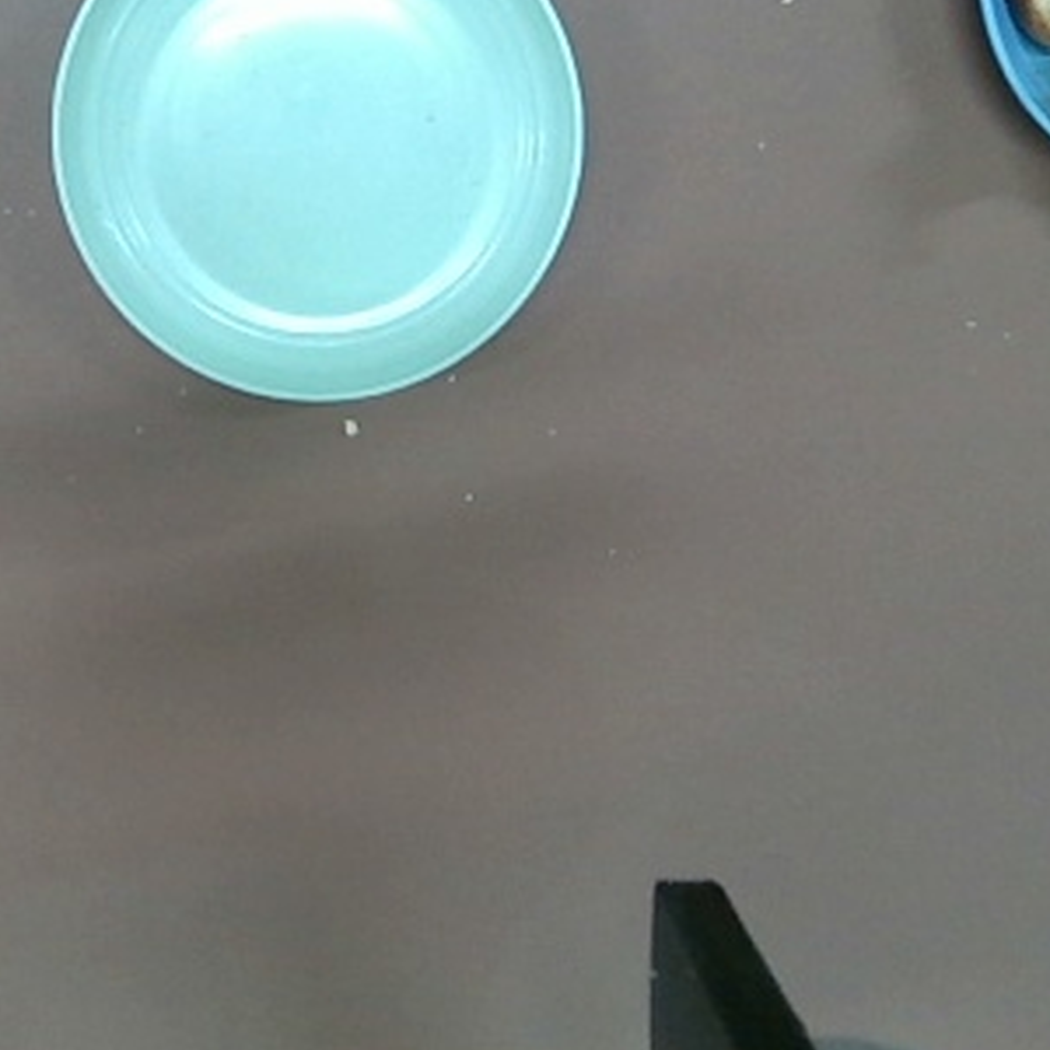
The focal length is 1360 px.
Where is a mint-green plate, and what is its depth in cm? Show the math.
Location: (316, 127)
Opposite edges: (50, 133), (586, 133)
Apparent span = 586 − 50 = 536 px
Real span ≈ 20.0 cm
Distance = focal length × real span / apparent span = 1360 × 20.0 / 536 = 50.7 cm
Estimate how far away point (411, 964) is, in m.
0.621
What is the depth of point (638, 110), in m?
0.531
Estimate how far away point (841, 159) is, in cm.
53.8
